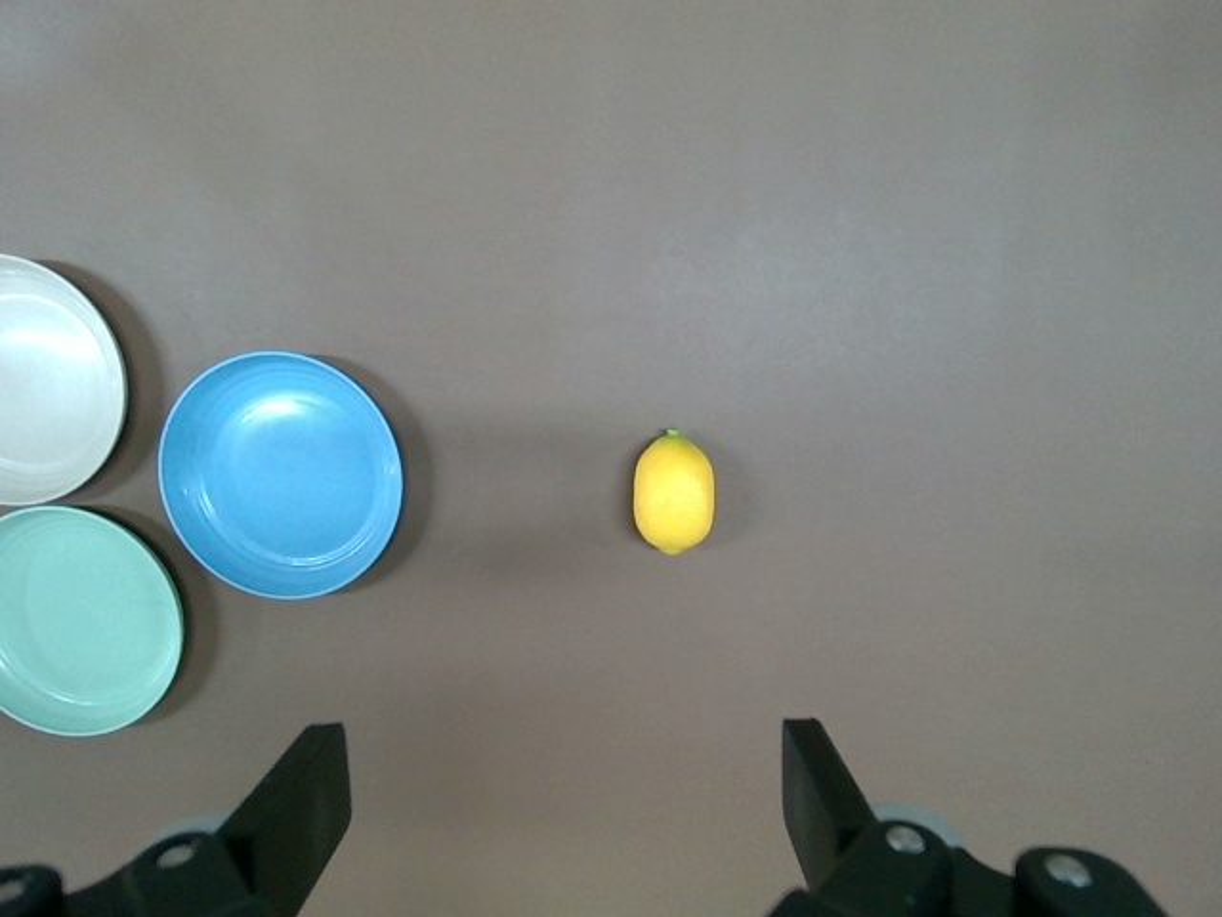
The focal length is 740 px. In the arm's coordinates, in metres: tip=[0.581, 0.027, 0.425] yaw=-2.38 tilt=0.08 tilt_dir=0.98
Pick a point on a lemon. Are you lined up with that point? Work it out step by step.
Lemon: pixel (673, 486)
Spot straight below the gripper: (636, 472)
Gap right in the image ~ 0.027 m
Gap up in the image ~ -0.006 m
Image right, in the arm's axes = (cos(yaw), sin(yaw)) = (cos(-2.38), sin(-2.38)) = (-0.724, -0.690)
Image up, in the arm's axes = (-sin(yaw), cos(yaw)) = (0.690, -0.724)
Move = gap right * image right + gap up * image up = 0.027 * (-0.724, -0.690) + (-0.006) * (0.690, -0.724) = (-0.024, -0.014) m
New position = tip + move = (0.581, 0.027) + (-0.024, -0.014) = (0.557, 0.013) m
Distance to move = sqrt((-0.024)**2 + (-0.014)**2) = 0.028 m
Lined up (within 0.02 m)? 0.028 >= 0.02, so no
